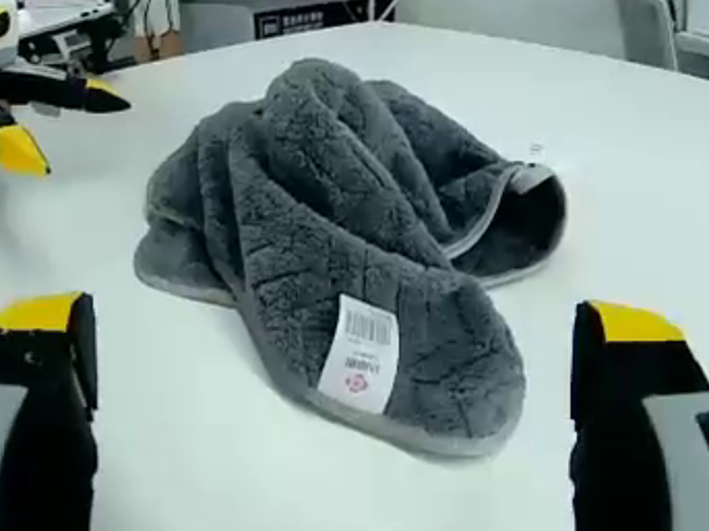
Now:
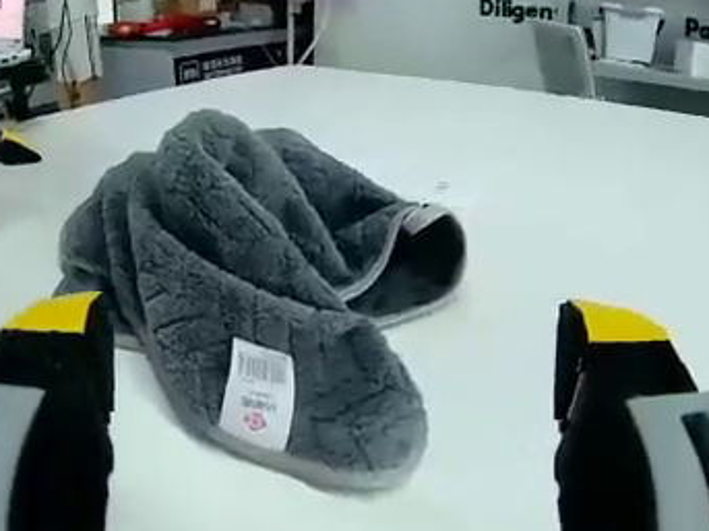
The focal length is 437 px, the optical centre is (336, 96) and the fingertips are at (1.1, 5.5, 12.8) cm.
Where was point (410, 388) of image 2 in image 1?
[513, 353]
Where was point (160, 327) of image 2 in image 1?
[262, 282]
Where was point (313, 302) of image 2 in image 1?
[421, 260]
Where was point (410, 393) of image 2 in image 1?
[513, 358]
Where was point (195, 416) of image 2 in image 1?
[293, 377]
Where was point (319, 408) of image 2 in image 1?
[422, 369]
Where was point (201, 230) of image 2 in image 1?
[312, 181]
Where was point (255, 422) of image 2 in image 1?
[356, 384]
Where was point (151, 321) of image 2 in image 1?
[252, 275]
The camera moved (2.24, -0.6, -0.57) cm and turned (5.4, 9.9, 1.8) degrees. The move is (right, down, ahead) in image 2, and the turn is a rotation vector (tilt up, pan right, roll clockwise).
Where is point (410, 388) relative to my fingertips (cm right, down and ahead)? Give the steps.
In image 1: (513, 353)
Lens distortion: too large to triangulate
Estimated depth ≈ 16.8 cm
Right of the camera ≈ 3.4 cm
Down from the camera ≈ 13.6 cm
From the fingertips = (right, down, depth) - fingertips = (3.4, 13.6, 16.8) - (1.1, 5.5, 12.8) = (2.3, 8.1, 4.0) cm
Between the fingers? no
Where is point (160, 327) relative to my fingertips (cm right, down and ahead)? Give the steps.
In image 1: (262, 282)
Lens distortion: too large to triangulate
Estimated depth ≈ 17.6 cm
Right of the camera ≈ -8.5 cm
Down from the camera ≈ 11.1 cm
From the fingertips = (right, down, depth) - fingertips = (-8.5, 11.1, 17.6) - (1.1, 5.5, 12.8) = (-9.6, 5.6, 4.8) cm
Between the fingers? no
